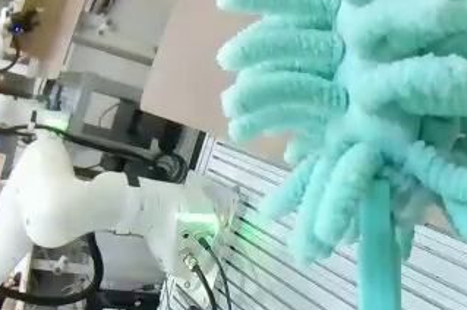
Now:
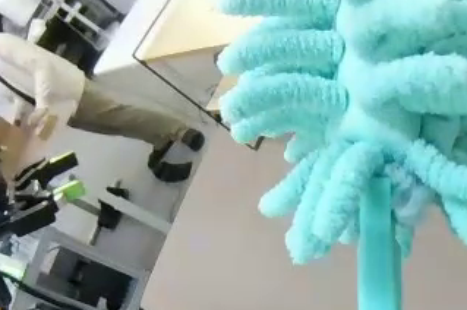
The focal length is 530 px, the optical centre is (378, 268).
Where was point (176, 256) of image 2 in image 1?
[172, 47]
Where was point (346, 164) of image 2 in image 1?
moved
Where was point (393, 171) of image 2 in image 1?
moved
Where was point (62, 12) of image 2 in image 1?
out of view
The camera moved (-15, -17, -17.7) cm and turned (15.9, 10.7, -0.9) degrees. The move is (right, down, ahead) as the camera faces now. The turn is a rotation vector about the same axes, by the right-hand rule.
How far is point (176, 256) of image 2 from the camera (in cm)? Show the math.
Match in image 1: (172, 47)
Lens distortion: too large to triangulate
Estimated depth: about 116.8 cm
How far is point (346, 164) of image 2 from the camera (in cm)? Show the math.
Match in image 1: it moved, so can't triangulate
Estimated depth: about 10.3 cm
